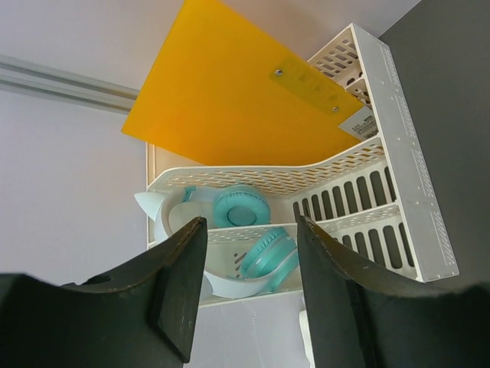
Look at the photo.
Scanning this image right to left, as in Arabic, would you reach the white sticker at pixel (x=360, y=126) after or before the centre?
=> before
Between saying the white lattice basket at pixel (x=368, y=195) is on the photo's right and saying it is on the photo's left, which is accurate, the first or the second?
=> the first
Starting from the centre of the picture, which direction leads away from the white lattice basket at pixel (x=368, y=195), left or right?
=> left
